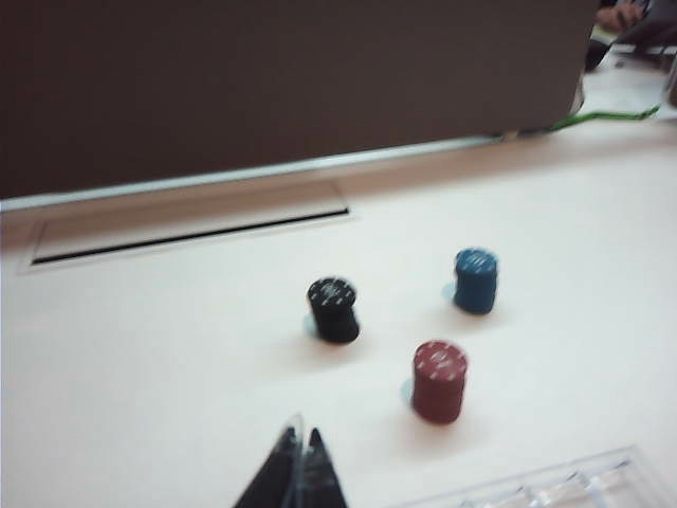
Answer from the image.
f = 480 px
What's the distance to pixel x=288, y=62 from the camera position?
Options: 0.235 m | 0.379 m | 0.610 m
0.610 m
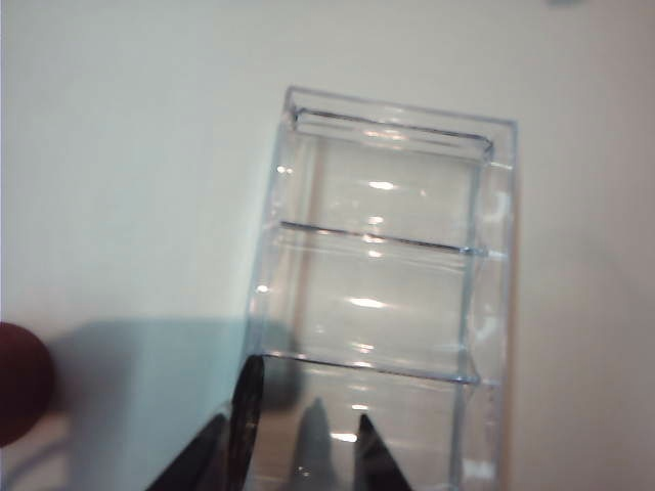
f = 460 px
What's the distance to pixel x=126, y=87 from the camera position?
Options: 0.169 m | 0.262 m | 0.407 m
0.169 m
